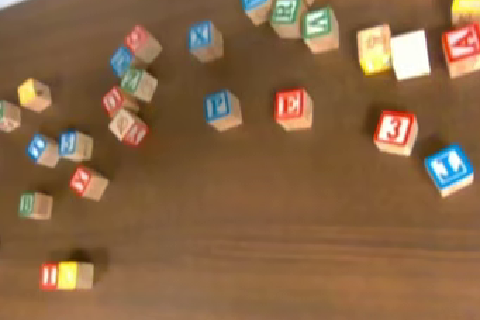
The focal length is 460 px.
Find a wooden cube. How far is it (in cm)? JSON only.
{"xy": [33, 89], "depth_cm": 64.3}
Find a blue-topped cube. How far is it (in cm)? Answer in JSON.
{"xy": [449, 167], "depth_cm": 38.7}
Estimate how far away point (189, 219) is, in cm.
53.0
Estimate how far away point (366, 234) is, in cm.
43.8
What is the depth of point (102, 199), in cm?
59.3
